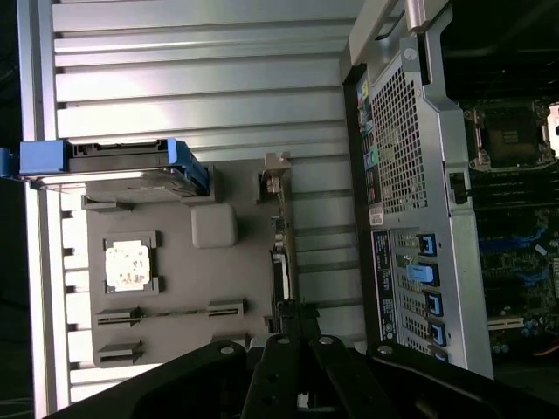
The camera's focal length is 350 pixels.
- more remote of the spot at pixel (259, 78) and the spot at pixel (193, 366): The spot at pixel (259, 78).
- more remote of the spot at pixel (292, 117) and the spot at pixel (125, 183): The spot at pixel (292, 117).
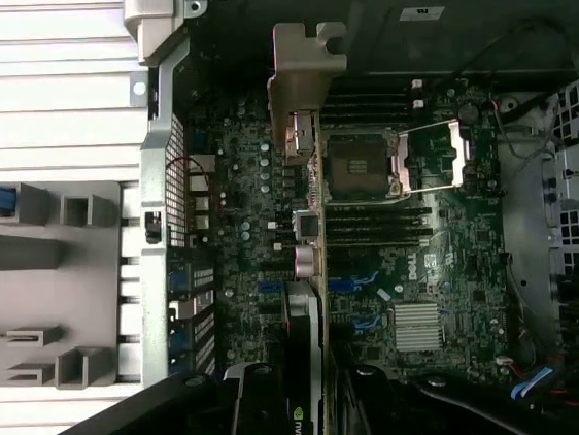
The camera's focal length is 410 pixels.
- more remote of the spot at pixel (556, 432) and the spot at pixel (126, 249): The spot at pixel (126, 249).
